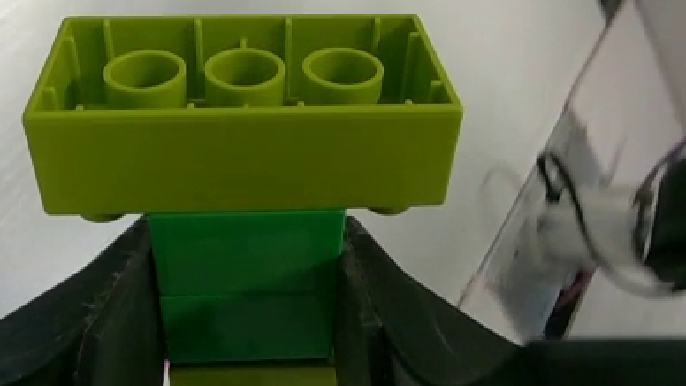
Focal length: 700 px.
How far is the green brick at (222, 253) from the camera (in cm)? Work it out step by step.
True span: about 3.2 cm
Edge pixels: (153, 256), (339, 250)
Span in pixels = sqrt((339 - 153)^2 + (256 - 250)^2) = 186 px
Depth = focal length * true span / span in pixels = 700 * 3.2 / 186 = 12.0 cm
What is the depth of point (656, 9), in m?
0.720
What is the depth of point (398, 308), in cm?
9.2
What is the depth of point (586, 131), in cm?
63.3
